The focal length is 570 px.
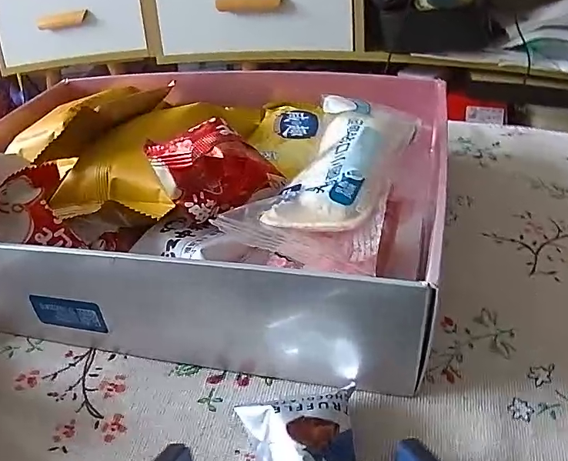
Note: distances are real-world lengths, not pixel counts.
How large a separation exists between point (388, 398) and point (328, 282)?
0.048 metres

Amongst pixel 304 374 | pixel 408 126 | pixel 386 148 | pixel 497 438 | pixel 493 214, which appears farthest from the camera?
pixel 493 214

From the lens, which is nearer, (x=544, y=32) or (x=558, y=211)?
(x=558, y=211)

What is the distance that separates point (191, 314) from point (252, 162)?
7.5cm

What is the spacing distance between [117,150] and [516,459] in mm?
201

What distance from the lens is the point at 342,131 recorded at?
0.222 meters

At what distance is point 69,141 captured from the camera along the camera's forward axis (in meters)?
0.251

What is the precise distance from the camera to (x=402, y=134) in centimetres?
23.0

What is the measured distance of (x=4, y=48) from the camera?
111.7 cm

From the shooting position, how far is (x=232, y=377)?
0.623 ft

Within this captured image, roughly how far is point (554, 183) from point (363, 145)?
5.98 inches

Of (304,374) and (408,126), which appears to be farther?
(408,126)

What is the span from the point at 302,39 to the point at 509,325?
34.62 inches

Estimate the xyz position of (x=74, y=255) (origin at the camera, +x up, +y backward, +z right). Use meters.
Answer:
(-0.007, -0.179, -0.068)

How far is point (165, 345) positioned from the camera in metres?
0.192

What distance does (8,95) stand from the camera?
1316mm

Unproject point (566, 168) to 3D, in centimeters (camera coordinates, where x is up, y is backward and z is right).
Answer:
(4.2, -31.4, 16.8)

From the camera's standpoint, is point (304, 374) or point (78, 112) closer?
point (304, 374)

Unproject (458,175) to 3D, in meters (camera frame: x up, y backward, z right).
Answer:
(0.033, -0.309, 0.096)

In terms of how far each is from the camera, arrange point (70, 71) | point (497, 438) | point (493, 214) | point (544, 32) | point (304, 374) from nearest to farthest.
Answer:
point (497, 438) → point (304, 374) → point (493, 214) → point (544, 32) → point (70, 71)

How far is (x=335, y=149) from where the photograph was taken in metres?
0.212

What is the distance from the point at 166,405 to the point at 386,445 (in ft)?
0.240

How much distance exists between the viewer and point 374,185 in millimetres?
192
